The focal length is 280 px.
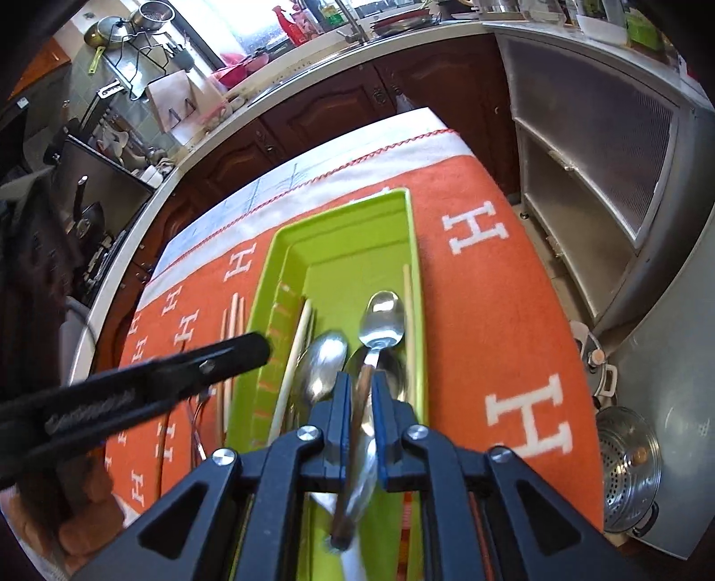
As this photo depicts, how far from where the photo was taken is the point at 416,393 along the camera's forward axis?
0.11 metres

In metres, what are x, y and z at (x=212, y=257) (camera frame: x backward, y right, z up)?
(-0.366, -0.220, 0.076)

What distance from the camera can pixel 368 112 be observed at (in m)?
0.65

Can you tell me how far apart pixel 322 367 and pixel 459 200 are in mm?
178

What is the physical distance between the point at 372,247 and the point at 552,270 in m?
0.81

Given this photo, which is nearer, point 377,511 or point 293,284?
point 377,511

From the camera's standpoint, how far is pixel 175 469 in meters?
0.20

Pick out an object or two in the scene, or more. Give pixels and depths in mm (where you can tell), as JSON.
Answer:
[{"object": "lime-green tray", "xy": [340, 210], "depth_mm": 202}, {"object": "steel steamer pot", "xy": [626, 469]}]

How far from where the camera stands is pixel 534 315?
144 millimetres

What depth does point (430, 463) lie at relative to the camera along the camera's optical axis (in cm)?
6.5

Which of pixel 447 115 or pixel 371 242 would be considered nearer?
pixel 371 242

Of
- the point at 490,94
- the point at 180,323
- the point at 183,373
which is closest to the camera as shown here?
the point at 183,373

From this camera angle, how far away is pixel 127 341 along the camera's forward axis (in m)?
0.41

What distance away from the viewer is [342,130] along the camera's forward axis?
2.300ft

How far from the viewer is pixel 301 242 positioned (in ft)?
0.75

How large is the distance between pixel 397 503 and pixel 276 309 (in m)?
0.16

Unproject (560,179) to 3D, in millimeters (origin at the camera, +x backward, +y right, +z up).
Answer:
(-533, 551, 349)

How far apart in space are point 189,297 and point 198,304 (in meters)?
0.04
